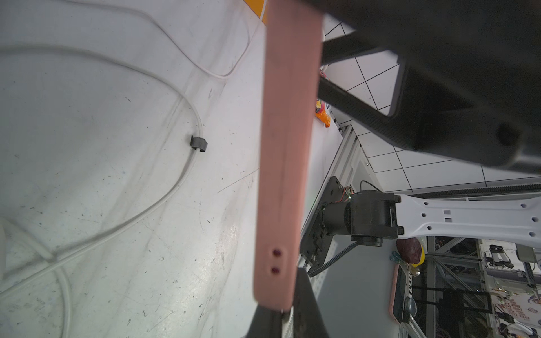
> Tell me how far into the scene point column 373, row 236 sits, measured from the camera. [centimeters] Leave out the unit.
31.4
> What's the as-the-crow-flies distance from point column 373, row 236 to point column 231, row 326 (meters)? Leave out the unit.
0.246
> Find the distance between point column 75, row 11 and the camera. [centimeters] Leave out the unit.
19.3
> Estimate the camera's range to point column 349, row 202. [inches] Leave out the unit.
14.6
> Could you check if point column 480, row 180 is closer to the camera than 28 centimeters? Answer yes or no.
No.
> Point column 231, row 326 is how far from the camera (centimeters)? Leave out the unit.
25.6
